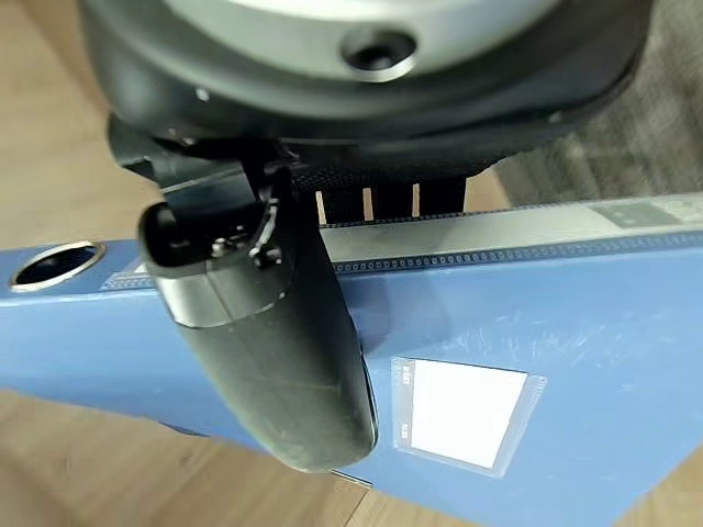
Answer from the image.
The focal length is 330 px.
Weighing the surface at (x=322, y=363) against the surface at (x=414, y=356) for camera distance, the nearer is the surface at (x=322, y=363).
The actual distance between the surface at (x=561, y=240) and the surface at (x=385, y=272) is close to 51 mm.
Taking depth into account, the surface at (x=322, y=363) and the surface at (x=471, y=295) are 49 mm apart.
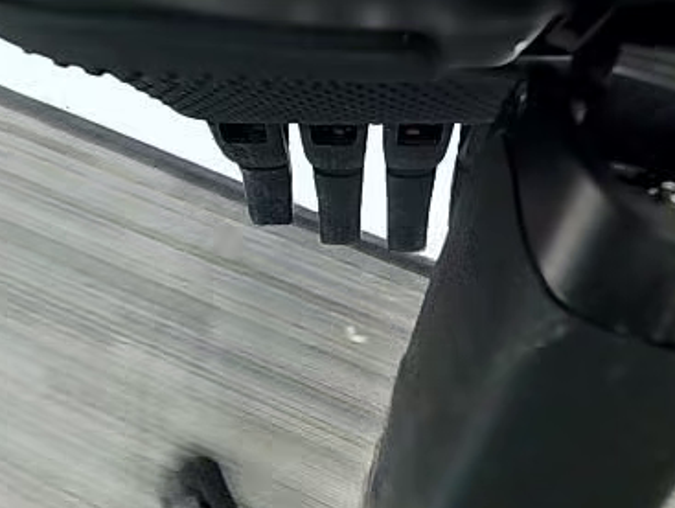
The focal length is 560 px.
Weighing the surface at (x=195, y=420) against the surface at (x=504, y=381) for camera distance, the nearer is the surface at (x=504, y=381).
The actual distance between the surface at (x=195, y=420) and the surface at (x=365, y=440) is close to 184 mm.
Taking depth into account, the surface at (x=434, y=357) and the surface at (x=504, y=381) are 13 mm apart.
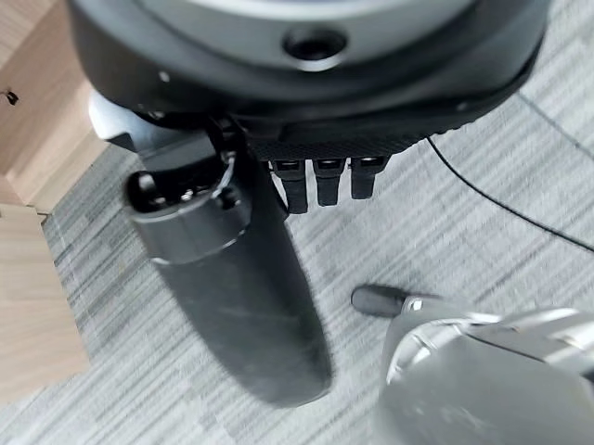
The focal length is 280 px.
Weighing the surface at (x=433, y=420) against the surface at (x=503, y=140) for camera distance, the nearer is the surface at (x=433, y=420).
The actual distance between the surface at (x=459, y=223) and the surface at (x=435, y=160) is close to 137 mm.
Taking depth into account, the surface at (x=195, y=16) and the surface at (x=440, y=218) are 618 mm apart.
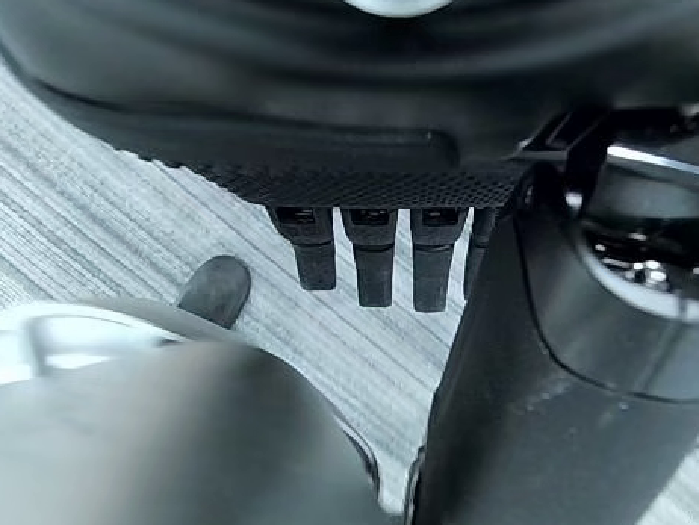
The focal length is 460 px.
Weighing the surface at (x=354, y=394) against the surface at (x=475, y=264) for camera distance, the nearer is the surface at (x=475, y=264).
The actual distance between the surface at (x=303, y=307) and the surface at (x=135, y=279) is close to 187 mm.
Taking depth into account, the surface at (x=371, y=248) and the surface at (x=471, y=97) are 112 mm apart.
